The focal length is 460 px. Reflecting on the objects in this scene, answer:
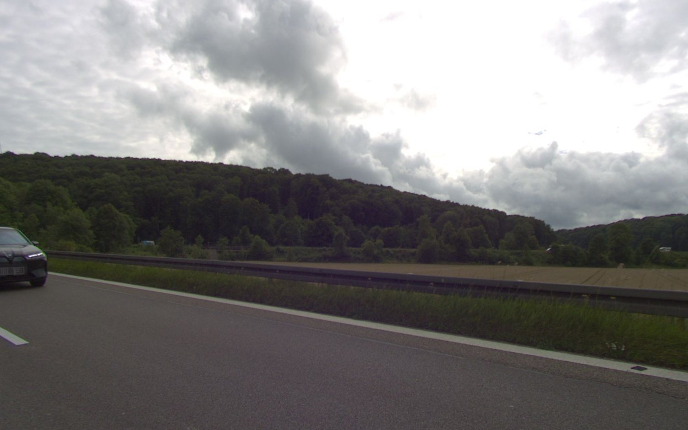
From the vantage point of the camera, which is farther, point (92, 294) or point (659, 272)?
point (92, 294)

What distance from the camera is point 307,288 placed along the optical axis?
9.17 metres

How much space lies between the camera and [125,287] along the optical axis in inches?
506

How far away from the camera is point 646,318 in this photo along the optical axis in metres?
5.36

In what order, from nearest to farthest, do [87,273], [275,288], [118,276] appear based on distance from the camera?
[275,288] < [118,276] < [87,273]

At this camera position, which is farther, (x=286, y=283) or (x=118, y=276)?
(x=118, y=276)

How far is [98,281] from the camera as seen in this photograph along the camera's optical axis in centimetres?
1461

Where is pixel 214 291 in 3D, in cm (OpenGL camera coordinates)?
(-303, -172, -1074)

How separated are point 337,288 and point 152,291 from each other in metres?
5.86

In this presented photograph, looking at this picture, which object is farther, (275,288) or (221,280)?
(221,280)

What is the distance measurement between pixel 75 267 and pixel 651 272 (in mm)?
17942

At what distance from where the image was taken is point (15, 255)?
14.6 m

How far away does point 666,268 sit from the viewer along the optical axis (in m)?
5.39

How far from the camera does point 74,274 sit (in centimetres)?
1666

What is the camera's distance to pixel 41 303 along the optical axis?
10.1m

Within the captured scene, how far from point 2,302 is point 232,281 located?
5.19 metres

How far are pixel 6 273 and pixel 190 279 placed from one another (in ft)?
22.8

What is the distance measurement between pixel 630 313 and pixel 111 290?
39.4 ft

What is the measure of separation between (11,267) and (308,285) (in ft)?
35.5

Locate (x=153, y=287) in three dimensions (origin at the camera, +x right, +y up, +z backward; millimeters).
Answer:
(-5233, -1917, -12593)

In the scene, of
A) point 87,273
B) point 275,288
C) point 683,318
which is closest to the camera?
point 683,318

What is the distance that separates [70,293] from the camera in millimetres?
11683

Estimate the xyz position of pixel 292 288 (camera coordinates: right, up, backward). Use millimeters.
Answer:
(-1084, -1472, -9481)
